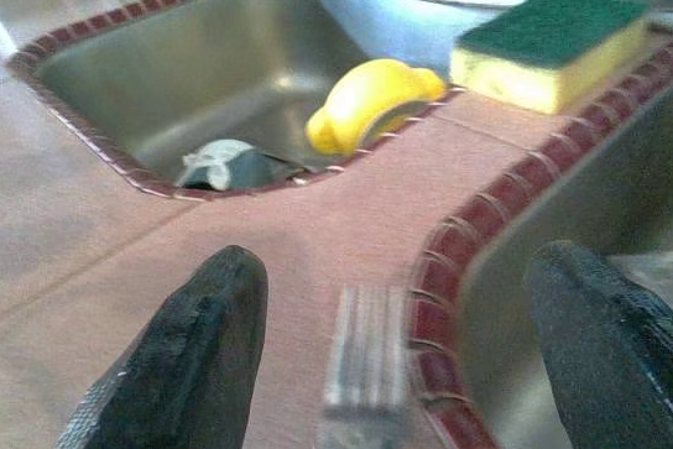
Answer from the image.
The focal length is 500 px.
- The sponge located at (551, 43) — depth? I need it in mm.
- Depth: 248 mm.
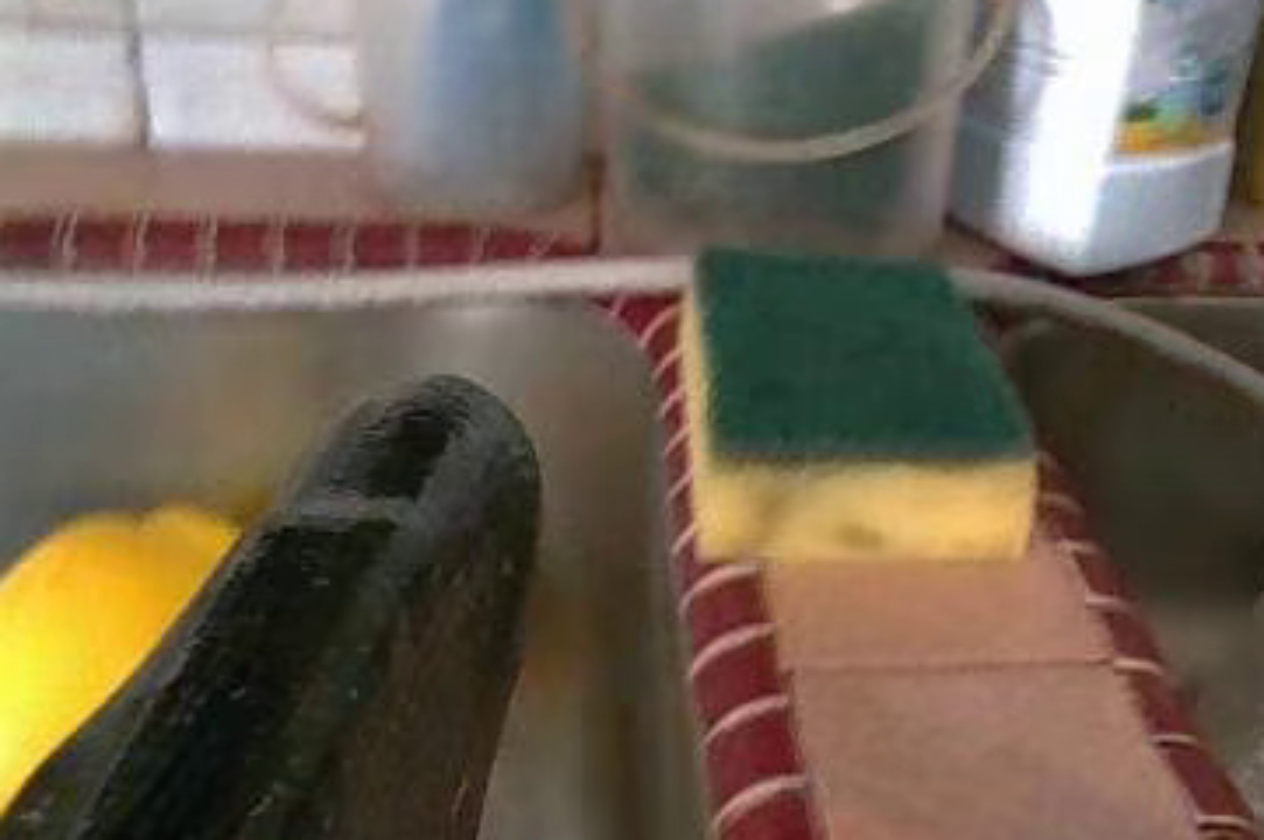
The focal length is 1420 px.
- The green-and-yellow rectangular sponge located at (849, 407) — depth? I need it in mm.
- Depth: 287 mm.
